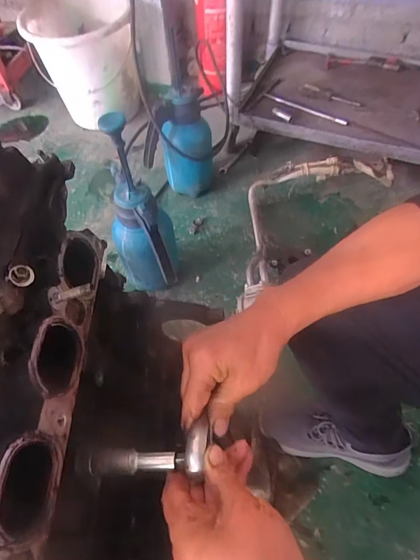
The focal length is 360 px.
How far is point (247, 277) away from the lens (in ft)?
2.801

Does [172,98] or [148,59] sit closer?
[172,98]

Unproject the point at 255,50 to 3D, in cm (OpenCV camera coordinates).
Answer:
(15.9, -81.2, 133.8)

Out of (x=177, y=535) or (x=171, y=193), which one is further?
(x=171, y=193)

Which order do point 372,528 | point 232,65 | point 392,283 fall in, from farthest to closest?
1. point 232,65
2. point 372,528
3. point 392,283

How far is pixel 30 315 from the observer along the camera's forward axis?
11.31 inches

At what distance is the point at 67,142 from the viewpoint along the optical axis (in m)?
1.321

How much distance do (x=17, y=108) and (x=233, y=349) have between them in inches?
55.06

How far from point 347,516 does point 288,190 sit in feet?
2.691

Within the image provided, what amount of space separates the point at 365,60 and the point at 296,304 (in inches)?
47.81

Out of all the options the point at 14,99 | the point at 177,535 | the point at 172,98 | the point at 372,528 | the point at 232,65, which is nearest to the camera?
the point at 177,535

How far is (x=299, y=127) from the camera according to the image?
1081mm

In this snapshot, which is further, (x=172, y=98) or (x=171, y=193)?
(x=171, y=193)

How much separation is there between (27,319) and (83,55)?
97.2 cm

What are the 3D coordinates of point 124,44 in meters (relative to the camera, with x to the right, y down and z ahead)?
(-0.233, -0.639, 1.020)

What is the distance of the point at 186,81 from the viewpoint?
148.6 centimetres

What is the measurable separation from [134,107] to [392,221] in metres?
1.139

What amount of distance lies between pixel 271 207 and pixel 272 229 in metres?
0.095

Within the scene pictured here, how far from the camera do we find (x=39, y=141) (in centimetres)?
128.1

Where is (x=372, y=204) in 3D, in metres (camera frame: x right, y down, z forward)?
(0.468, -0.216, 1.073)

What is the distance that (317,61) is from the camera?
1272 millimetres

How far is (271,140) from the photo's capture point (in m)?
1.205

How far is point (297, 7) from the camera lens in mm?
1278
